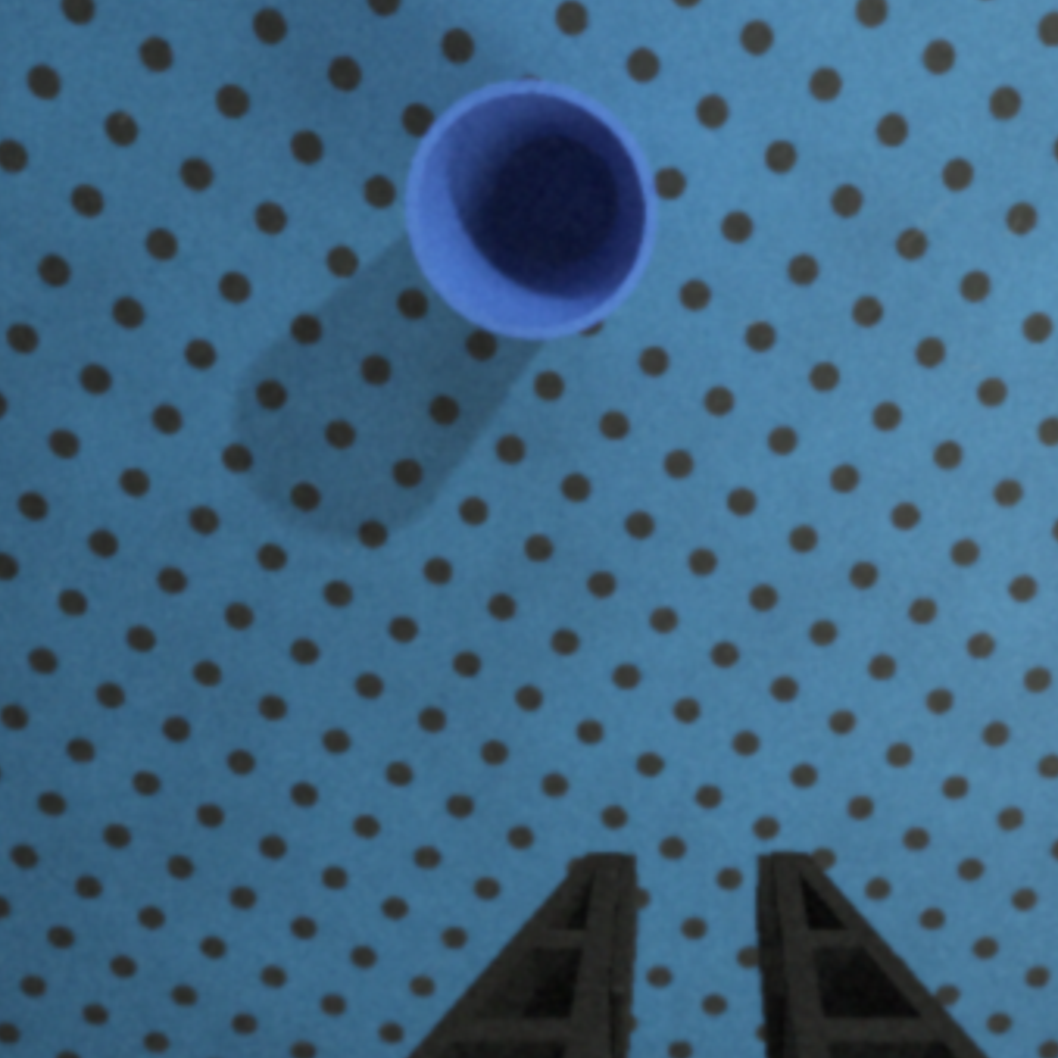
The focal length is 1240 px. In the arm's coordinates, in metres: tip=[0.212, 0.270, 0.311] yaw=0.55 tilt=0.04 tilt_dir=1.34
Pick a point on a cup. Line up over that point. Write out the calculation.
Cup: pixel (532, 210)
Where the gripper would land: (671, 383)
Error right in the picture ≈ -0.044 m
Error up in the picture ≈ 0.058 m
Picture right, in the arm's axes = (cos(yaw), sin(yaw)) = (cos(0.55), sin(0.55)) = (0.853, 0.523)
Picture up, in the arm's axes = (-sin(yaw), cos(yaw)) = (-0.523, 0.853)
Move = error right × picture right + error up × picture up = -0.044 × (0.853, 0.523) + 0.058 × (-0.523, 0.853) = (-0.068, 0.026) m
Target = tip + move = (0.212, 0.270) + (-0.068, 0.026) = (0.144, 0.296) m
Distance to move = √((-0.068)² + 0.026²) = 0.073 m
Already lined up (within 0.02 m)? 0.073 ≥ 0.02, so no
